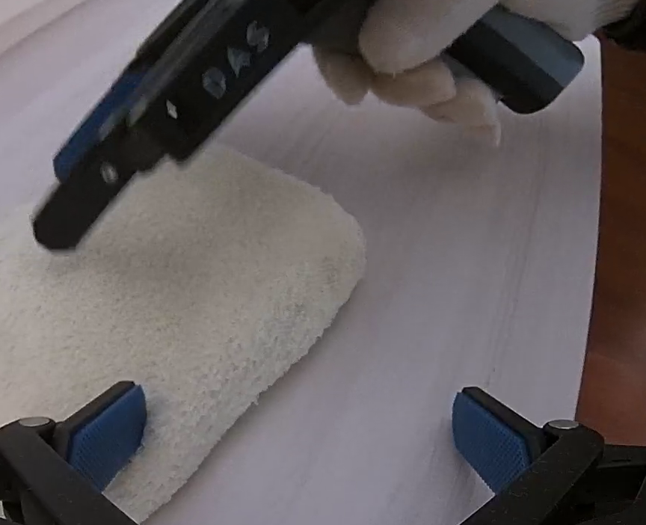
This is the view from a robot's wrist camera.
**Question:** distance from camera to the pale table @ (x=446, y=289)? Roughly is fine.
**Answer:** The camera is 20 centimeters from the pale table @ (x=446, y=289).

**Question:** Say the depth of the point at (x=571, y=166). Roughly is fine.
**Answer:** Close to 25 centimeters.

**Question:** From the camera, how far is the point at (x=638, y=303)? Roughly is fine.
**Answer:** Depth: 107 centimeters.

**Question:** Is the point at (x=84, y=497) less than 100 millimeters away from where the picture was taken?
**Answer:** yes

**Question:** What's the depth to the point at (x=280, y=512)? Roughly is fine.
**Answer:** The camera is 14 centimeters from the point at (x=280, y=512).

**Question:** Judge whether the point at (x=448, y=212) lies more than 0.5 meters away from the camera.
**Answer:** no

